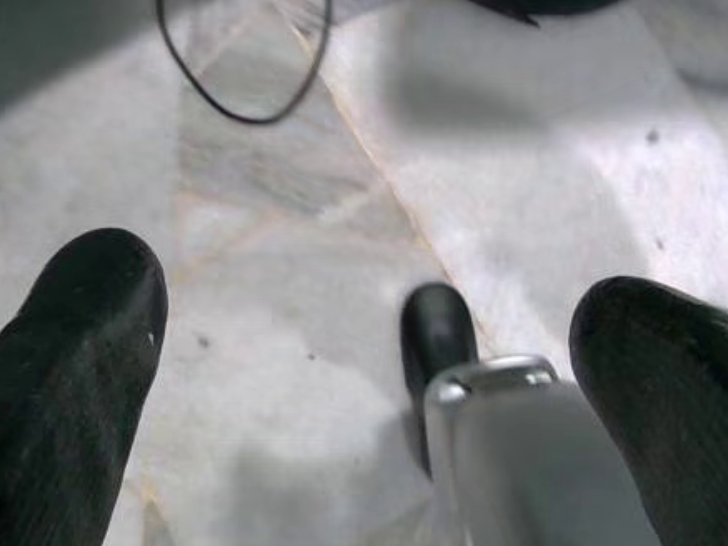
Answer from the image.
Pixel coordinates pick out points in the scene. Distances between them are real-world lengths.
1. Between the spot at pixel x=230, y=526 and the spot at pixel x=205, y=57, how far is it? Roughly is fine.
About 44 centimetres, straight-line.
2. The spot at pixel x=269, y=207 is how far from the spot at pixel x=315, y=227? Roughly is fine.
Around 5 centimetres.
3. Does the spot at pixel x=355, y=426 lie beyond 100 centimetres of the camera? Reply YES or NO.
NO
4. i need the depth for the spot at pixel x=269, y=207
Roughly is fine.
I'd say 63 centimetres.
5. For this photo, is the spot at pixel x=122, y=461 or the spot at pixel x=230, y=526 closer to the camera?
Should be the spot at pixel x=122, y=461.
